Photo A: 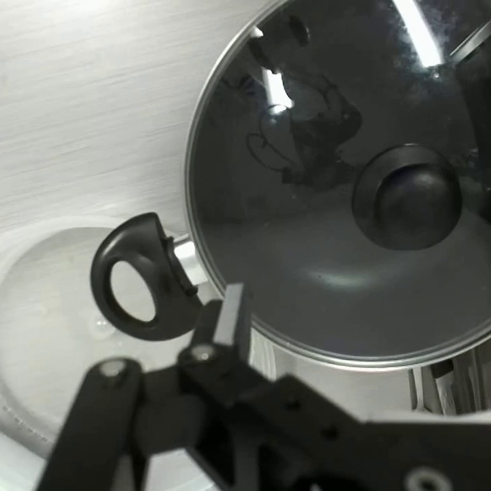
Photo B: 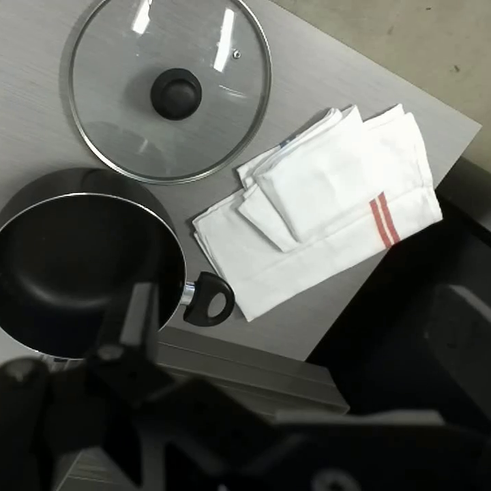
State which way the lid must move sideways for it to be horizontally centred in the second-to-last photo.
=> left
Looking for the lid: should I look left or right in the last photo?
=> left
